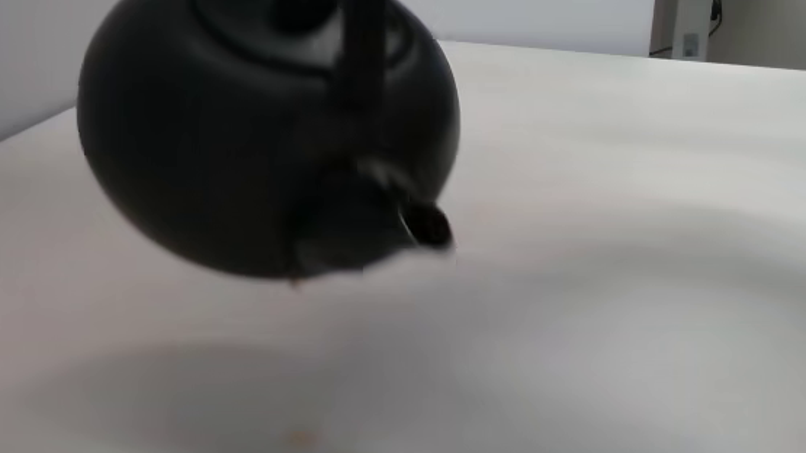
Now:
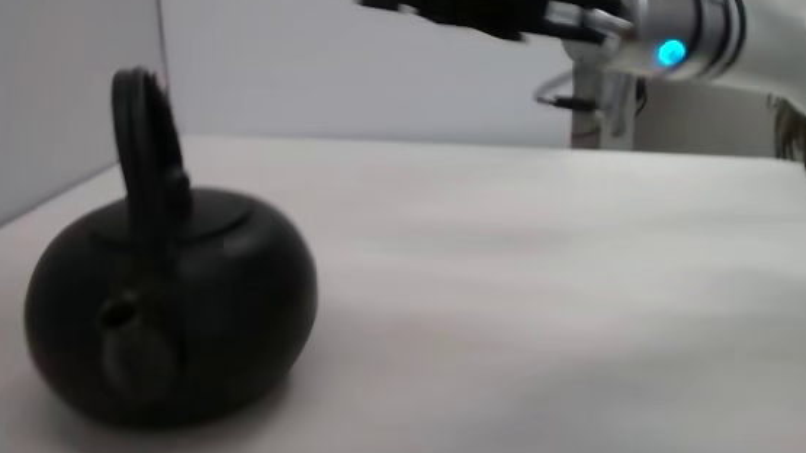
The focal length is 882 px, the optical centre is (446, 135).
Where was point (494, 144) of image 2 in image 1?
[569, 49]
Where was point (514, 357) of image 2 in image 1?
[588, 249]
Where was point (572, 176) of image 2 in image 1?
[650, 83]
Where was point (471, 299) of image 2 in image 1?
[545, 193]
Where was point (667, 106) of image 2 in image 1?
[743, 28]
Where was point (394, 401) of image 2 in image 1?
[468, 281]
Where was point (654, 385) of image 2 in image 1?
[730, 283]
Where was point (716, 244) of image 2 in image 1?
[799, 155]
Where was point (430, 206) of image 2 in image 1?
[504, 105]
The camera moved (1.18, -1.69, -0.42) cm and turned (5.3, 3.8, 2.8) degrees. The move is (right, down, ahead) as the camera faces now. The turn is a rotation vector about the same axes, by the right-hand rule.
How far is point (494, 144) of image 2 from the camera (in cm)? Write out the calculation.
Match in image 1: (569, 49)
Lens distortion: small
Corrected for the turn = (569, 49) rotated by (-5.3, -3.8, -2.8) degrees = (507, 127)
Parallax in y = 127 - 144 = -17 px
Pixels from centre = 127 - 135 = -8 px
Depth = (focal length * move down - pixels from centre * move ahead) / parallax = (882 * (-1.69) - (-8) * (-0.42)) / (-17) = (-1490.58 - 3.36) / (-17) = -1493.94 / (-17) = 87.9 cm
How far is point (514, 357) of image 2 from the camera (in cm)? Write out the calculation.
Match in image 1: (588, 249)
Lens distortion: small
Corrected for the turn = (588, 249) rotated by (-5.3, -3.8, -2.8) degrees = (538, 326)
Parallax in y = 326 - 357 = -31 px
Pixels from centre = 326 - 135 = 191 px
Depth = (focal length * move down - pixels from centre * move ahead) / parallax = (882 * (-1.69) - 191 * (-0.42)) / (-31) = (-1490.58 - (-80.22)) / (-31) = -1410.36 / (-31) = 45.5 cm
